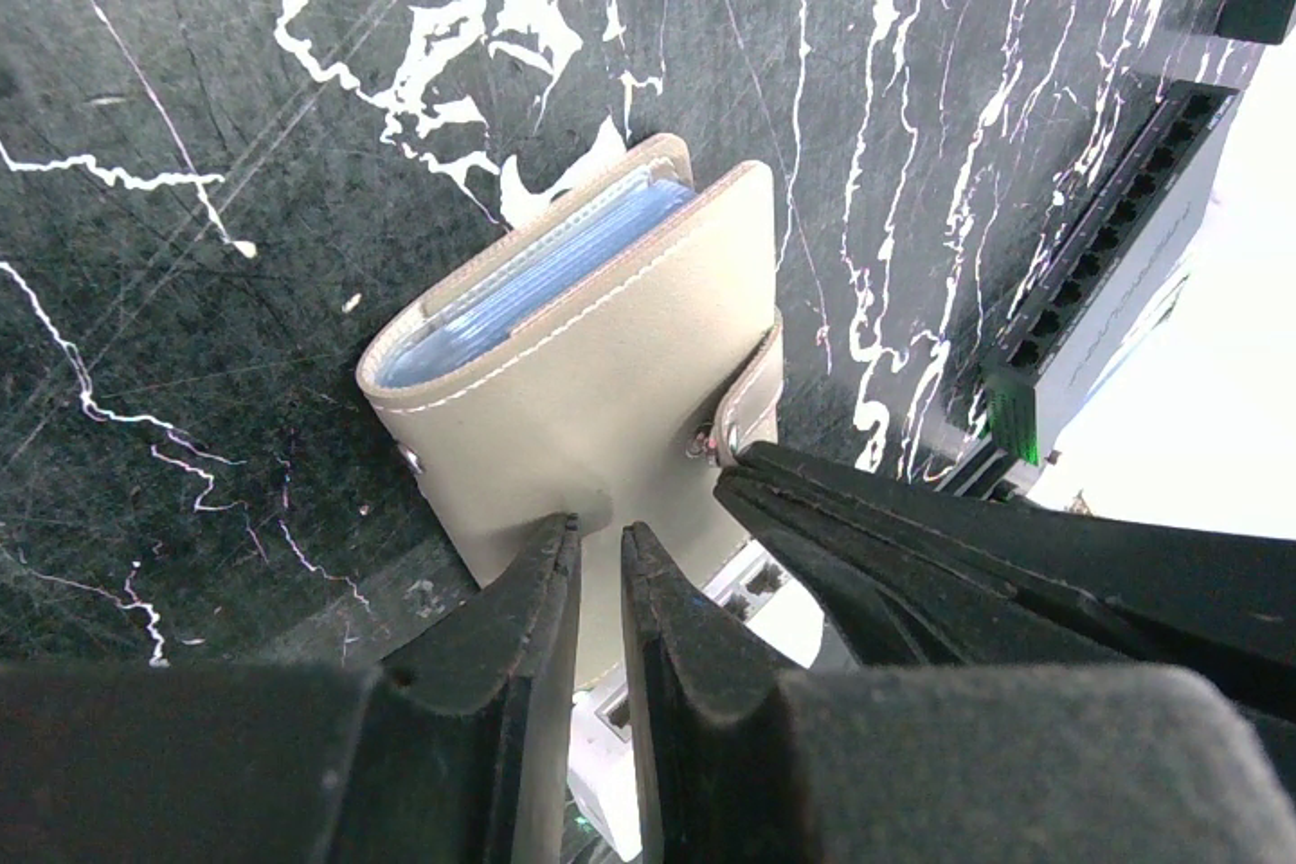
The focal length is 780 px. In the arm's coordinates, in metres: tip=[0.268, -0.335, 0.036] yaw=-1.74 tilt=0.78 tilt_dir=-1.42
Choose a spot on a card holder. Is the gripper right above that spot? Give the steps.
Card holder: pixel (576, 409)
Going straight down, the gripper lands at: (591, 528)
Offset right in the picture ≈ -0.004 m
Offset up in the picture ≈ 0.031 m
Picture right, in the arm's axes = (cos(yaw), sin(yaw)) = (cos(-1.74), sin(-1.74)) = (-0.168, -0.986)
Picture up, in the arm's axes = (-sin(yaw), cos(yaw)) = (0.986, -0.168)
Move = offset right × picture right + offset up × picture up = -0.004 × (-0.168, -0.986) + 0.031 × (0.986, -0.168) = (0.031, -0.001) m
Goal = tip + move = (0.268, -0.335) + (0.031, -0.001) = (0.299, -0.336) m
Distance to move = √(0.031² + (-0.001)²) = 0.031 m
Lined up (within 0.02 m)? 0.031 ≥ 0.02, so no
